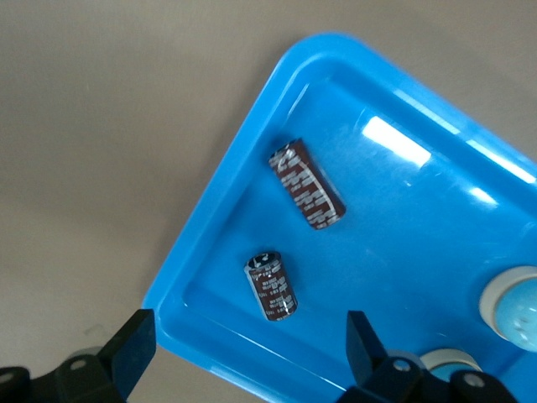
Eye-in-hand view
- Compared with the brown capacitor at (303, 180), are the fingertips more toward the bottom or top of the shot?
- Bottom.
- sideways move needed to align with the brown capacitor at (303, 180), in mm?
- Right by 31 millimeters.
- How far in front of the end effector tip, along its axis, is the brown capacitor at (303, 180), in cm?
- Roughly 5.9 centimeters.
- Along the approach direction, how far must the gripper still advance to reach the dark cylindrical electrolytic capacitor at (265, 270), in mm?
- Roughly 75 millimeters.
